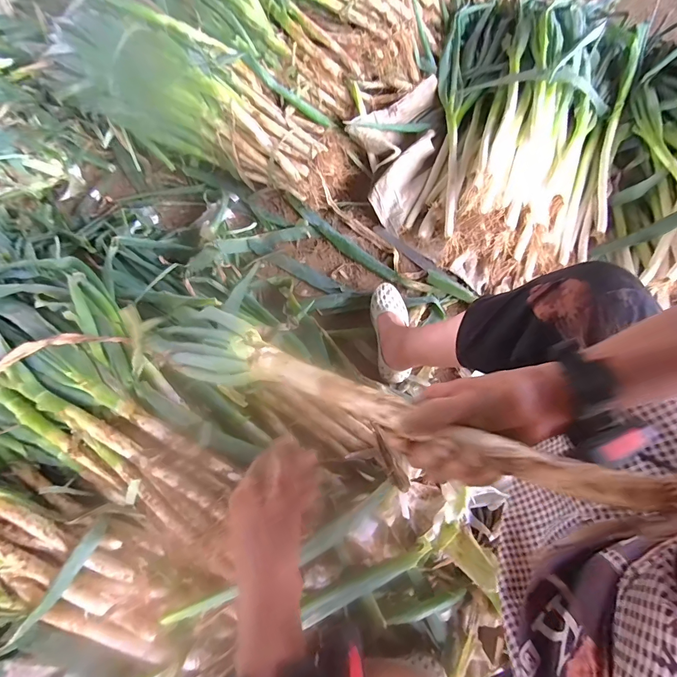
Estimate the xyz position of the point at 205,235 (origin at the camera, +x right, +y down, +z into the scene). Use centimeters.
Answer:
(-34.8, -27.1, 102.9)

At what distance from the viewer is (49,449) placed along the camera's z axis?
76.1cm

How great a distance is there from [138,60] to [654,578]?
141.9 cm

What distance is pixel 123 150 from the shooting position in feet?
4.149

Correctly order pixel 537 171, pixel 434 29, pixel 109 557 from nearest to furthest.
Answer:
pixel 109 557 → pixel 537 171 → pixel 434 29

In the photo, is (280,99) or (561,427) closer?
(561,427)

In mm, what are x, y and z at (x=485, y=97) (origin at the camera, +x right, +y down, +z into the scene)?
(428, -692, 1074)

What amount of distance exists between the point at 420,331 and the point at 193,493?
502 mm

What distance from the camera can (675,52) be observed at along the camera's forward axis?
959mm

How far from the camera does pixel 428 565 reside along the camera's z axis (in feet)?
2.159

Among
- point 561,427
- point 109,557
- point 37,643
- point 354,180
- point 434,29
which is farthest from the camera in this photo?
point 434,29

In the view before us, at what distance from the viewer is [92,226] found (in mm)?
1101

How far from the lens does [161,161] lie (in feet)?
4.030

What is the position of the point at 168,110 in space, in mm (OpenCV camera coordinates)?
(-460, -622, 1080)

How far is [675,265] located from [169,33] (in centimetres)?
137.8

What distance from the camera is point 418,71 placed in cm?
117.1

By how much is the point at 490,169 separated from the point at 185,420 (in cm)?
89.1

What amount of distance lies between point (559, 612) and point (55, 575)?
2.545 ft

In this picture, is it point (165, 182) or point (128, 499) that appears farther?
point (165, 182)

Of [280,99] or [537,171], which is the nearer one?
[537,171]

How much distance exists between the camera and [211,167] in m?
1.184

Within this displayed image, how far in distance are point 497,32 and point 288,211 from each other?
87.8cm

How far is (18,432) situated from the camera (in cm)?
77.9
